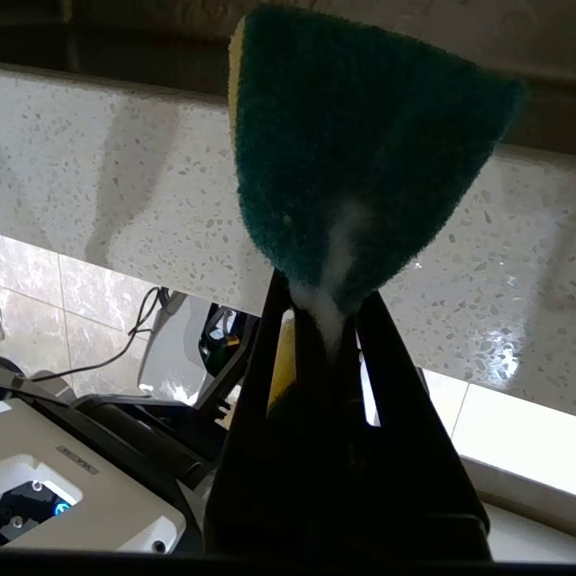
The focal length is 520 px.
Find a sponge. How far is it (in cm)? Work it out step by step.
Position in the image: (370, 117)
Opposite edges: (259, 248), (399, 35)
Apparent span = sqrt((399 - 259)^2 + (248 - 35)^2) = 255 px
Physical span: about 4.5 cm
Distance = focal length * physical span / apparent span = 520 * 4.5 / 255 = 9.2 cm
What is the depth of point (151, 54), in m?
0.42
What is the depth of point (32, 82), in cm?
26.5
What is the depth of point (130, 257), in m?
0.29
